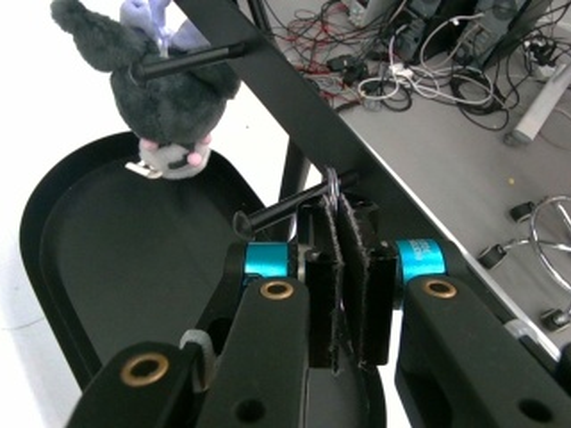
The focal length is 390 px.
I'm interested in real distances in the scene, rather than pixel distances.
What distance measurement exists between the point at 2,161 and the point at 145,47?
0.190 meters

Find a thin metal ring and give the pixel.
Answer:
[331, 189]

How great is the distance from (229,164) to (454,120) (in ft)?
4.242

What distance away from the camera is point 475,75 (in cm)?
146.2

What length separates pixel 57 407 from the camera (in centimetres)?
23.6

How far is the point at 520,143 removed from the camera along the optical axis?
1366mm

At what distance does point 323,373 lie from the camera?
10.44 inches

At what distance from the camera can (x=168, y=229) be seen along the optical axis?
0.987 ft

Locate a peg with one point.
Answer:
(286, 211)

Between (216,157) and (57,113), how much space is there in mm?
156

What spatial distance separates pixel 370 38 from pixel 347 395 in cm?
153.9

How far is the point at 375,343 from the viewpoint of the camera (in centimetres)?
8.4

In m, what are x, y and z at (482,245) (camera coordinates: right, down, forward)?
(0.591, 0.094, 1.147)

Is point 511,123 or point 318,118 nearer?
point 318,118

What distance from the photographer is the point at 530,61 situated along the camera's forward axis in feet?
5.105

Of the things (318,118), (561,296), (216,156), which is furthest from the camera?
(561,296)

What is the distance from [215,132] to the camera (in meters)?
0.353

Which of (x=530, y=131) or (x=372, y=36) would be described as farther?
(x=372, y=36)

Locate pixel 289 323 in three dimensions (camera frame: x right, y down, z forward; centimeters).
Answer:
(0.1, 1.7, 6.1)
